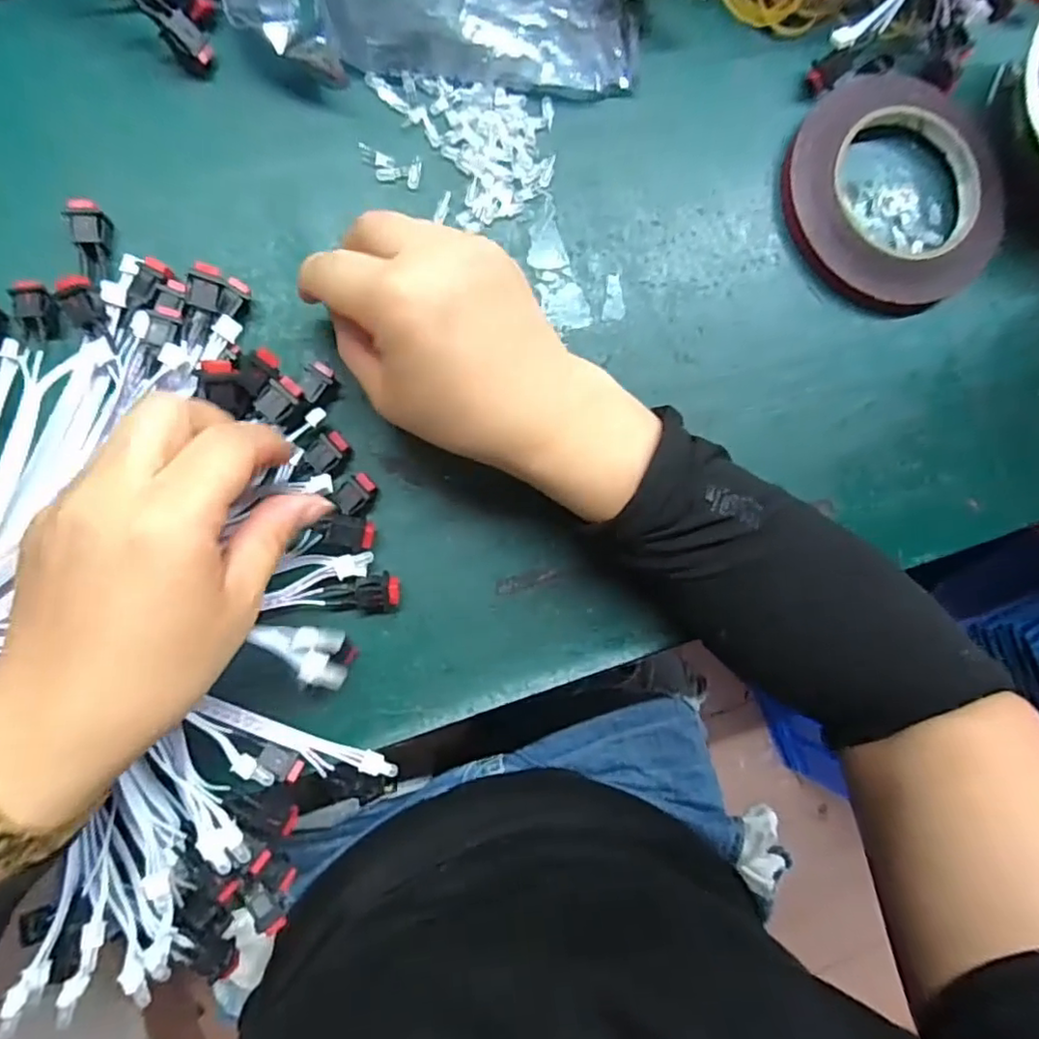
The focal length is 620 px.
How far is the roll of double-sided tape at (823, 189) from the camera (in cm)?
33.0
